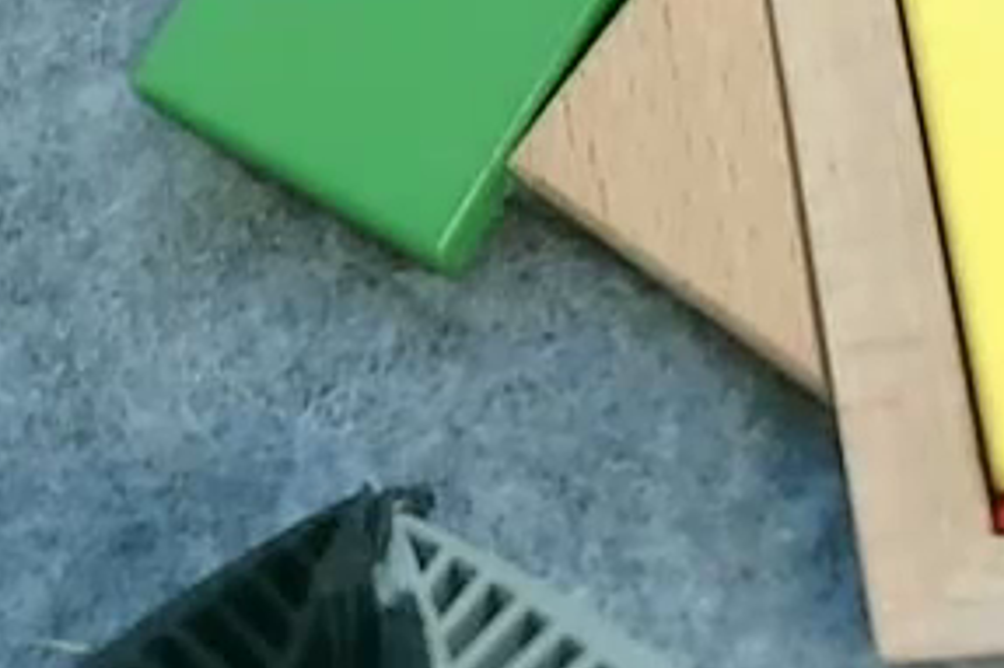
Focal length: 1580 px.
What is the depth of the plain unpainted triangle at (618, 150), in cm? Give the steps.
True size ≈ 2.4 cm
Endpoints: (512, 167), (785, 125)
Apparent size = sqrt((785 - 512)^2 + (167 - 125)^2) = 276 px
Depth = focal length * true size / apparent size = 1580 * 2.4 / 276 = 13.7 cm
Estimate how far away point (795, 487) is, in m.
0.14
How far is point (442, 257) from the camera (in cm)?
14.2
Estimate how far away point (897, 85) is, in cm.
13.3
